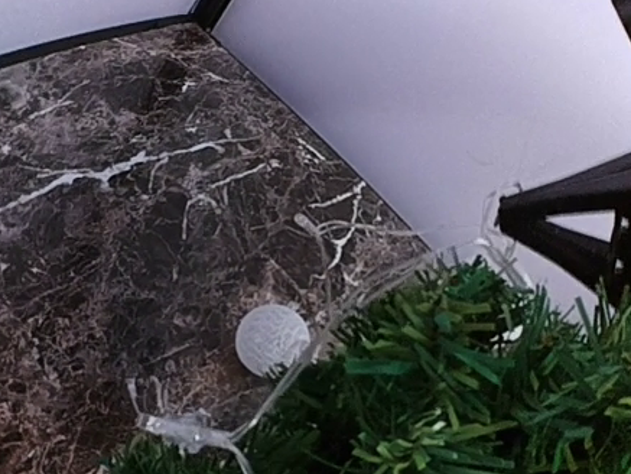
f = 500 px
### Farther one, the spot at (68, 252) or the spot at (149, 48)?
spot at (149, 48)

### the camera and the spot at (539, 83) more than 20 cm apart?
Yes

### Which is nearer to the camera, would you say: the spot at (279, 181) or the spot at (45, 240)?
spot at (45, 240)

### Between the spot at (532, 272) and the spot at (104, 344), which is nearer the lens?
spot at (104, 344)

